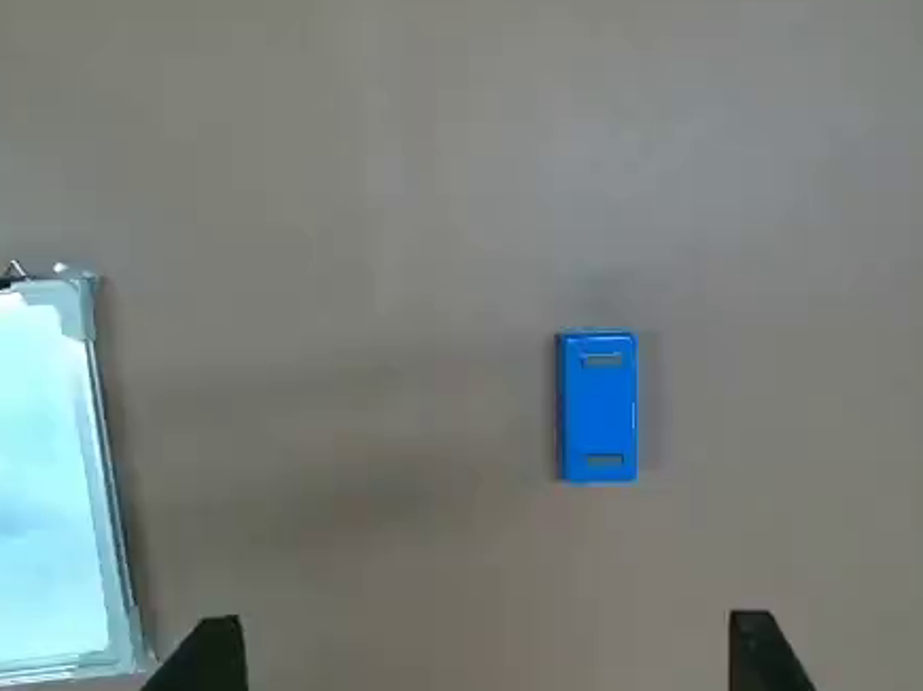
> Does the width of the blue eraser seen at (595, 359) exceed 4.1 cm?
Yes.
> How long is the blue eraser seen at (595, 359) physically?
11.0 cm.
